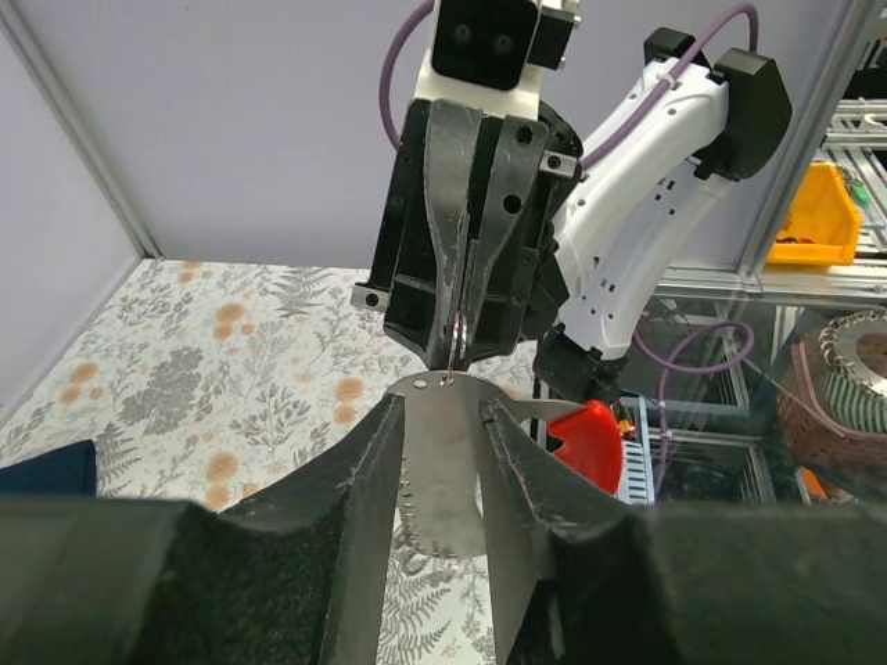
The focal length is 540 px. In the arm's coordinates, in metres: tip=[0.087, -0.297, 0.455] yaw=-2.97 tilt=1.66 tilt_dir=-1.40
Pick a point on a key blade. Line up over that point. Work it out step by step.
Key blade: pixel (444, 485)
Where the gripper would land: (435, 424)
Offset right in the picture ≈ 0.002 m
Offset up in the picture ≈ -0.012 m
Picture right, in the arm's axes = (cos(yaw), sin(yaw)) = (cos(-2.97), sin(-2.97)) = (-0.985, -0.171)
Picture up, in the arm's axes = (-sin(yaw), cos(yaw)) = (0.171, -0.985)
Move = offset right × picture right + offset up × picture up = 0.002 × (-0.985, -0.171) + (-0.012) × (0.171, -0.985) = (-0.004, 0.011) m
Target = tip + move = (0.087, -0.297) + (-0.004, 0.011) = (0.083, -0.286) m
Distance to move = √((-0.004)² + 0.011²) = 0.012 m
Lined up to begin with (within 0.02 m)? 0.012 < 0.02, so yes
